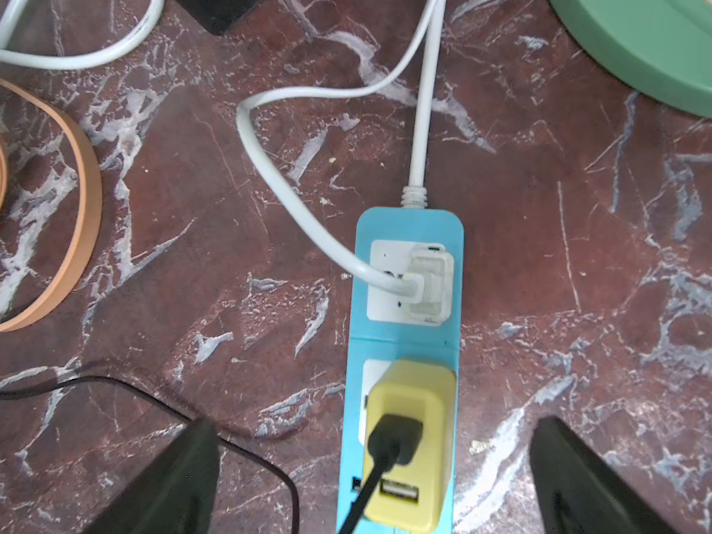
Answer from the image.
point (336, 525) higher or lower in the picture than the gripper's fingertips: lower
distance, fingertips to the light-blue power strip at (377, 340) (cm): 8
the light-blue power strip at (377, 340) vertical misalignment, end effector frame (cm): down: 4
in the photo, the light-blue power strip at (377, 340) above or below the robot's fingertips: above
